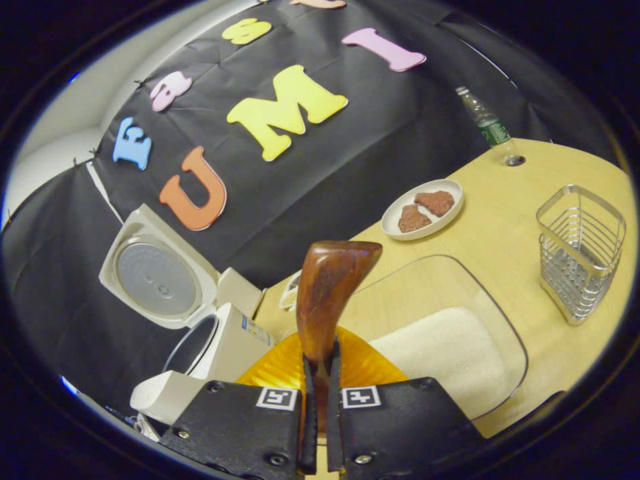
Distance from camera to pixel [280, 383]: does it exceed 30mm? Yes
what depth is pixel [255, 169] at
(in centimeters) 64.1cm
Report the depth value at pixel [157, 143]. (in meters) 0.591m
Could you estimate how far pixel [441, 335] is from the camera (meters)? 0.167m
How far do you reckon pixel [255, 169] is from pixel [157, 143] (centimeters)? 50.0cm
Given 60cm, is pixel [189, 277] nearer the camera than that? Yes
